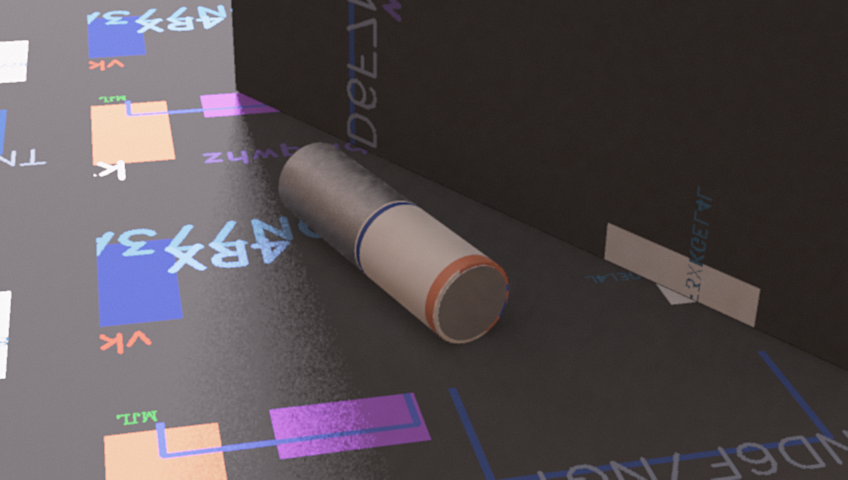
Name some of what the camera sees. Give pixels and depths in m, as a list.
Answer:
- battery (395, 243): 0.276 m

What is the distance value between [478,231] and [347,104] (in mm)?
58

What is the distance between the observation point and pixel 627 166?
11.35 inches

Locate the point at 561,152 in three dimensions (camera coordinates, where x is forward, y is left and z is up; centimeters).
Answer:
(30.1, -3.0, 1.9)

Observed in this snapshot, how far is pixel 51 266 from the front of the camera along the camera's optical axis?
296 mm

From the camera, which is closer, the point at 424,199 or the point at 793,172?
the point at 793,172

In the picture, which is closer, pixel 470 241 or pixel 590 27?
pixel 590 27

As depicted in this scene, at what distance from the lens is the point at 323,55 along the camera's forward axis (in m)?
0.349

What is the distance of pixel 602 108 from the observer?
0.944ft

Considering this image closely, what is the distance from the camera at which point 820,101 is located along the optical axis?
0.818 ft

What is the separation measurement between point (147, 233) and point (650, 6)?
0.407 feet

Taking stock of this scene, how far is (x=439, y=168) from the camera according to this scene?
0.332 metres

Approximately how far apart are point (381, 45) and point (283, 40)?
0.127ft

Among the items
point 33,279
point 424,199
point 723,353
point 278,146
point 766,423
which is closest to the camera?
point 766,423

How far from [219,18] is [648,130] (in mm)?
198

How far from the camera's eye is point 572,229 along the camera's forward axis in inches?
12.05

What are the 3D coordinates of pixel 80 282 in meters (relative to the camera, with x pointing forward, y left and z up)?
(0.291, 0.074, -0.009)

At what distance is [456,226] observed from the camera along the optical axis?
12.44 inches
